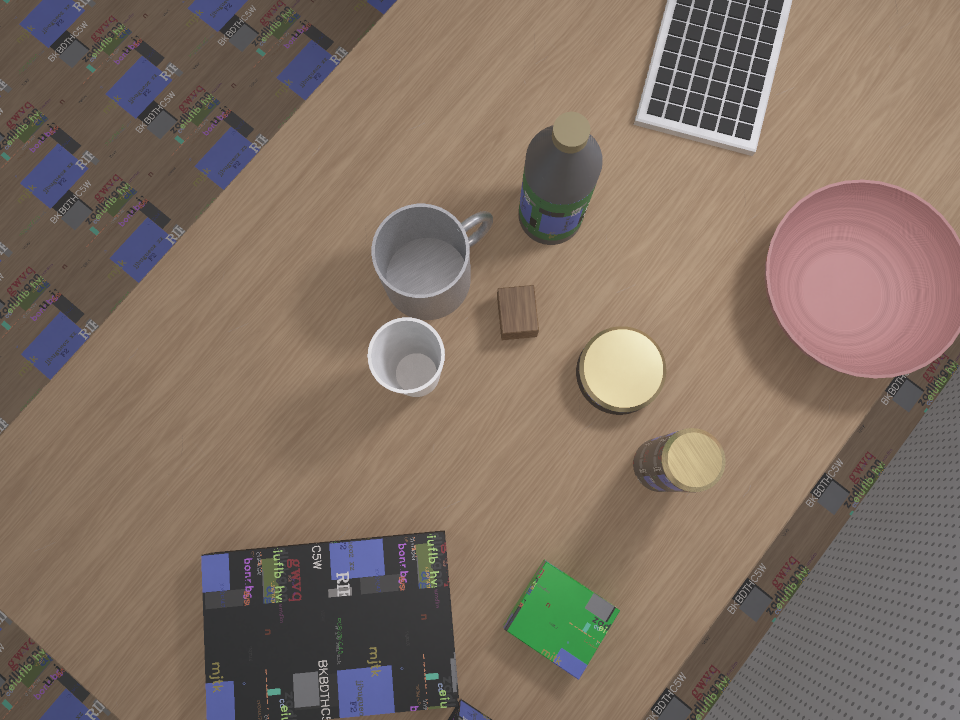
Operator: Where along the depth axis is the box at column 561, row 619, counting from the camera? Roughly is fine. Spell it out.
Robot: seventy-three centimetres
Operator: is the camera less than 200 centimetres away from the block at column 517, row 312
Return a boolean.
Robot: true
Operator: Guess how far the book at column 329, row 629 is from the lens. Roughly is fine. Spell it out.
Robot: seventy-three centimetres
